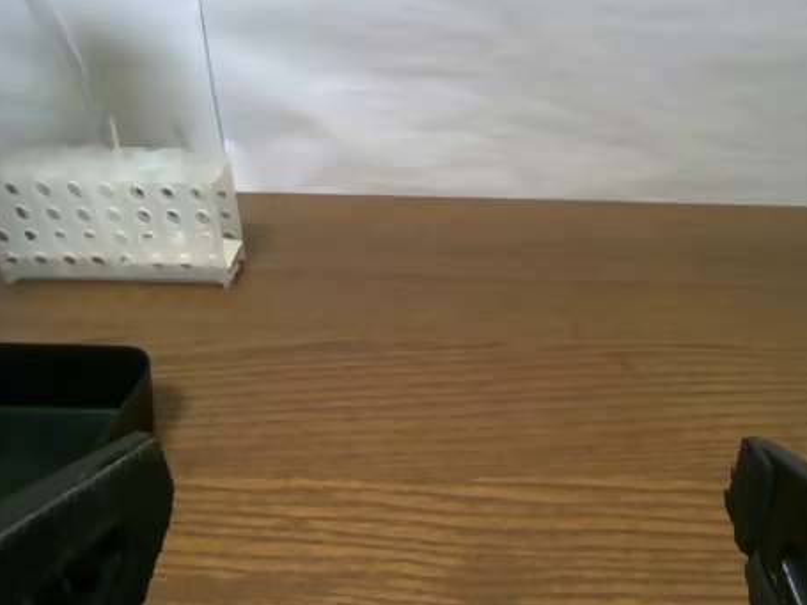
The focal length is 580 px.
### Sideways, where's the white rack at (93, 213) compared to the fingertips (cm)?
left: 29.0 cm

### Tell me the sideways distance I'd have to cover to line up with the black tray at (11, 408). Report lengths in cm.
left: 26.6 cm

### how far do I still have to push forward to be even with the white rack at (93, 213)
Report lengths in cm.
30.9 cm

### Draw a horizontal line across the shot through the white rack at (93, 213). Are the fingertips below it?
yes

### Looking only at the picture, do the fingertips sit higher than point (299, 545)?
yes

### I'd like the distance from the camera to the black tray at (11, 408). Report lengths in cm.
33.3 cm

